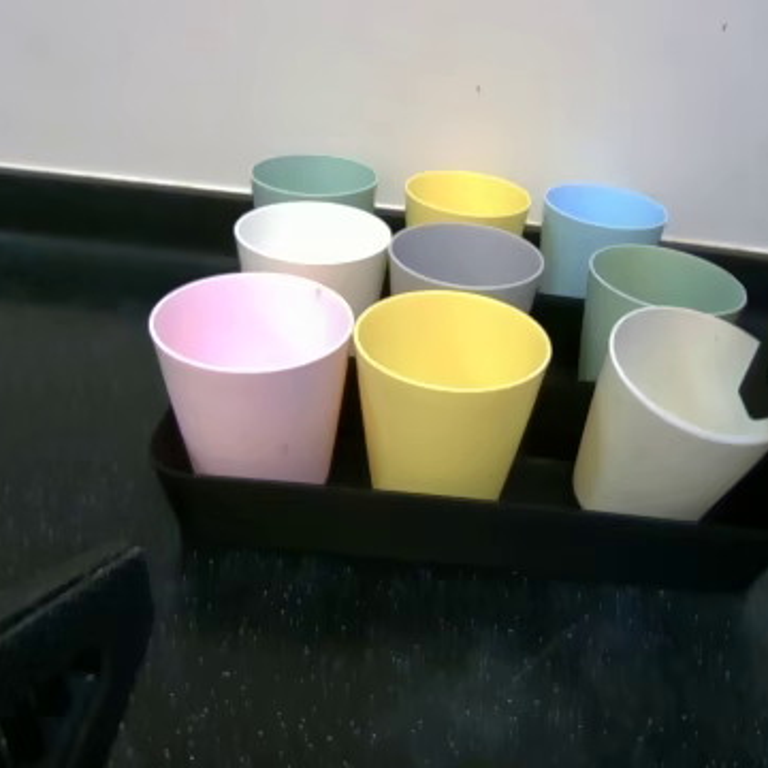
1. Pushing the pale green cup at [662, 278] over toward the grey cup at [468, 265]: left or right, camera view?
Left.
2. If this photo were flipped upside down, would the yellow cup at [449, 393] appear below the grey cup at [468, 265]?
No.
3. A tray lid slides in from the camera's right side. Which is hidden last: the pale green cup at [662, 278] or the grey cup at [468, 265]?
The grey cup.
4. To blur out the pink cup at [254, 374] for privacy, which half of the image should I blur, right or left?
Left.
